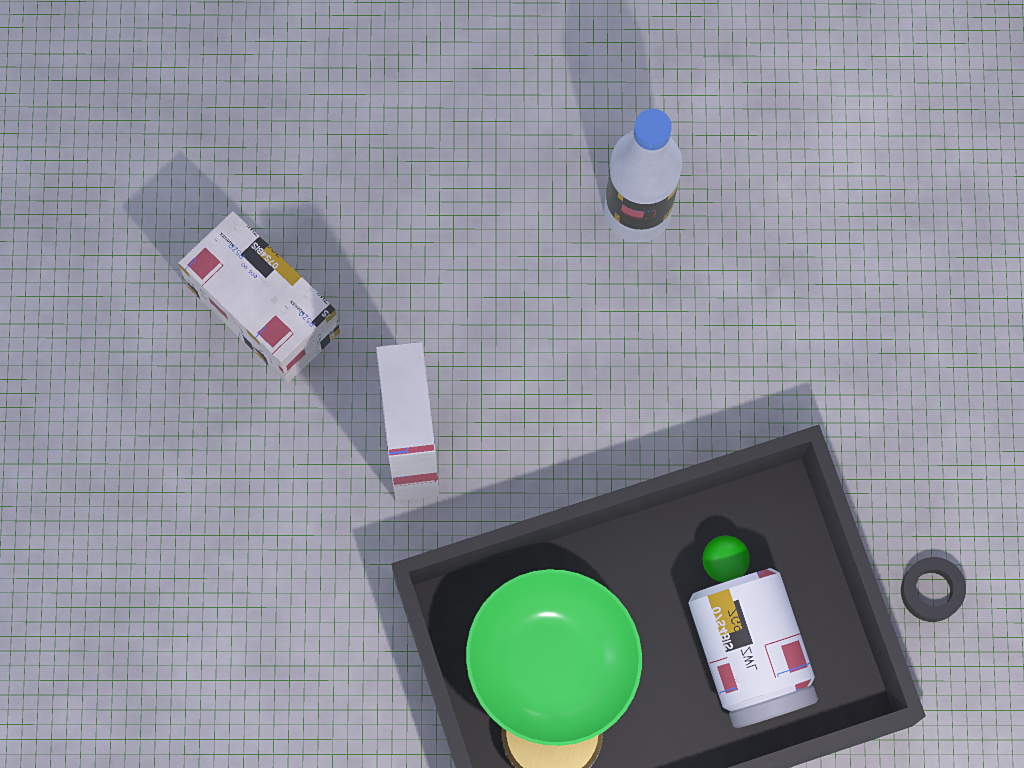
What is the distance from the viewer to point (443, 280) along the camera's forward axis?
2.46 m

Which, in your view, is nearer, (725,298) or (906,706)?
(906,706)

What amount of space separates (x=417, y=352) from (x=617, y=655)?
31.3cm

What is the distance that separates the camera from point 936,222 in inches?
97.44

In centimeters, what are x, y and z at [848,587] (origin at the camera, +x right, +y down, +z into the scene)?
(28.9, 17.5, 239.4)

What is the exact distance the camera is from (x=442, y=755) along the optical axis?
92.93 inches

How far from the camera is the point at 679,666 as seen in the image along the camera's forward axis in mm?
2377

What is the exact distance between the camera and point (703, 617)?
7.545ft

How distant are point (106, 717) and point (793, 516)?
613 mm

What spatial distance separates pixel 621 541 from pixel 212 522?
354mm

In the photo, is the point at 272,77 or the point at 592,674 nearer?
the point at 592,674

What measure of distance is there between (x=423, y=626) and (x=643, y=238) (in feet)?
1.34

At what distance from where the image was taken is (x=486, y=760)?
2.36 meters

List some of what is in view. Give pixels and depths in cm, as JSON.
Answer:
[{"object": "bottle", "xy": [643, 179], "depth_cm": 231.5}, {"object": "bowl", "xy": [554, 657], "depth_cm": 233.7}]

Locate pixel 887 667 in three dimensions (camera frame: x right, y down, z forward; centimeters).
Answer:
(31.5, 23.8, 233.3)

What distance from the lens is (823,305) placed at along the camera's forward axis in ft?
8.06

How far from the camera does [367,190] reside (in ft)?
8.12
